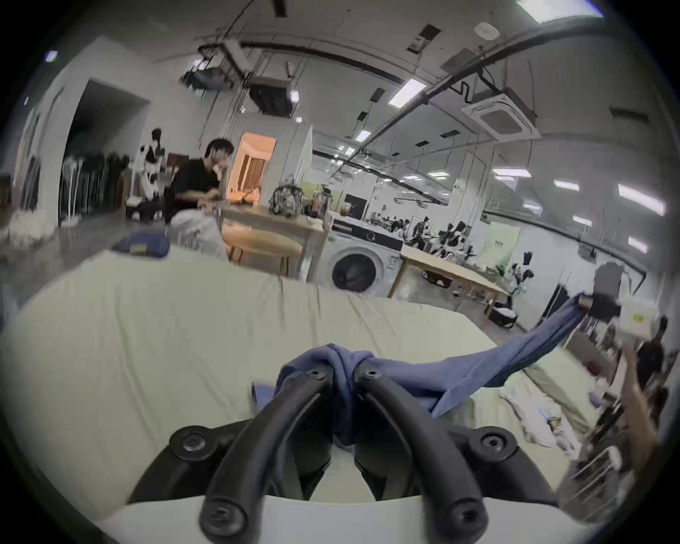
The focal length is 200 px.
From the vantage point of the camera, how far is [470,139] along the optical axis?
5370 millimetres

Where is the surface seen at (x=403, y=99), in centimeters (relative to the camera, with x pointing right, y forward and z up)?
(124.1, 286.0, 338.2)

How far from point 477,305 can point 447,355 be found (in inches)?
172.37

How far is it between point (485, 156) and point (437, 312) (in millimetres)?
7406

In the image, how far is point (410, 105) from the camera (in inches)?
128.08

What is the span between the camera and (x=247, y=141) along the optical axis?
4919 mm

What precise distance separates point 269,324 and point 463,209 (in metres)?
7.17

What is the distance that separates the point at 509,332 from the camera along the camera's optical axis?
10.172ft

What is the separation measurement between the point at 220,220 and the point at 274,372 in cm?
135.3

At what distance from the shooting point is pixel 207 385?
29.9 centimetres

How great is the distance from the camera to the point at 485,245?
14.980 ft

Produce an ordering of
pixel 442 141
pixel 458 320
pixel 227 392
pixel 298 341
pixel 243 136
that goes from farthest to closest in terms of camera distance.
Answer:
pixel 442 141
pixel 243 136
pixel 458 320
pixel 298 341
pixel 227 392

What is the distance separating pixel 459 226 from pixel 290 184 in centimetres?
400.0

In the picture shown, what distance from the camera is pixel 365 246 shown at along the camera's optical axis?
144.5 cm

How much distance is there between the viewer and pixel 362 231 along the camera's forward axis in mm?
1408

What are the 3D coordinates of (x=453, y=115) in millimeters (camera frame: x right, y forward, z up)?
(3756, 4675, 5236)

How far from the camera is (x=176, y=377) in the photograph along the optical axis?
27.4cm

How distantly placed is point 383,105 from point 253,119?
466.4cm

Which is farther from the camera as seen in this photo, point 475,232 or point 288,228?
point 475,232

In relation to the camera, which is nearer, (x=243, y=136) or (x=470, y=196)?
(x=243, y=136)

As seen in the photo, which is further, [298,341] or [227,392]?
[298,341]

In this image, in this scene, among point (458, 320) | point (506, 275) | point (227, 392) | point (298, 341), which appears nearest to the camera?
point (227, 392)

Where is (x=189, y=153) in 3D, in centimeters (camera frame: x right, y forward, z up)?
(-407.2, 379.9, 322.5)
